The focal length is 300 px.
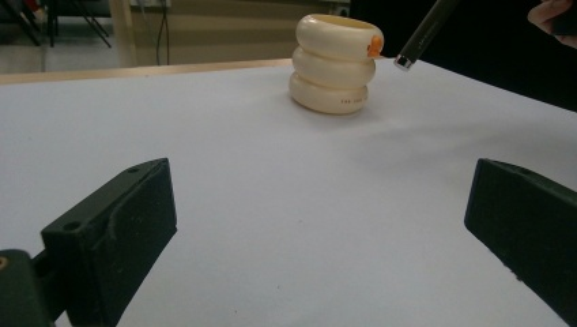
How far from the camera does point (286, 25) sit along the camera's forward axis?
5.512 feet

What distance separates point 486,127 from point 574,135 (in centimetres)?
13.1

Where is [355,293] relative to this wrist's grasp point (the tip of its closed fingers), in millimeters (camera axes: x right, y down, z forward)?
(27, 65, 49)

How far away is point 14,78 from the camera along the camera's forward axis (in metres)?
0.365

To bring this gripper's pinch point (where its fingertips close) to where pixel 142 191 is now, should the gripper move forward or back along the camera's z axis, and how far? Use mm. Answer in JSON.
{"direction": "back", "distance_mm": 40}

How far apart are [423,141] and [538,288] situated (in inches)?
11.21

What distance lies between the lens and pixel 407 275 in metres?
0.175

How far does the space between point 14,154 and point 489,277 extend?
1.110 ft

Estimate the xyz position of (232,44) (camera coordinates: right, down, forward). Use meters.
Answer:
(-0.294, -0.634, 1.573)

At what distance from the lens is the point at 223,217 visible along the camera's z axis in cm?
19.5

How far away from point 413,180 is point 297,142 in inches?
4.42

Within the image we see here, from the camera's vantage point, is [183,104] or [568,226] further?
[183,104]

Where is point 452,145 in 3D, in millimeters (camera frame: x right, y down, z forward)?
(188, -20, 332)

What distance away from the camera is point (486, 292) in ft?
0.567

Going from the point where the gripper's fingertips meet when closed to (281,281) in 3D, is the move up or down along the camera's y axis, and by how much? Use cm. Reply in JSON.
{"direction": "down", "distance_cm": 5.8}

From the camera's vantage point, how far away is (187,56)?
148.5 centimetres

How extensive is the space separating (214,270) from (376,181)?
15.4 centimetres

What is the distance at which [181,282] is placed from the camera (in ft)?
0.502

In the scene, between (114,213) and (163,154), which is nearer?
(114,213)

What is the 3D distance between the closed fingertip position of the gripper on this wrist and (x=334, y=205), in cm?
11.4

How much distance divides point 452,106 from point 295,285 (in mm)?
402

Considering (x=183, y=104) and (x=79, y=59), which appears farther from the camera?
(x=79, y=59)

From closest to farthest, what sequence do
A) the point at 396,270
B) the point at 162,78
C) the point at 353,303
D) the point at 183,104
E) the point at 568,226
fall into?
the point at 568,226 → the point at 353,303 → the point at 396,270 → the point at 183,104 → the point at 162,78

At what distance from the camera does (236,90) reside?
0.385 metres

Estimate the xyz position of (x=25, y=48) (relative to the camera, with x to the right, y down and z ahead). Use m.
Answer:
(-2.139, -0.935, 2.392)

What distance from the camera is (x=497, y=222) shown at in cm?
8.2

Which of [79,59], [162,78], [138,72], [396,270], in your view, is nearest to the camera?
[396,270]
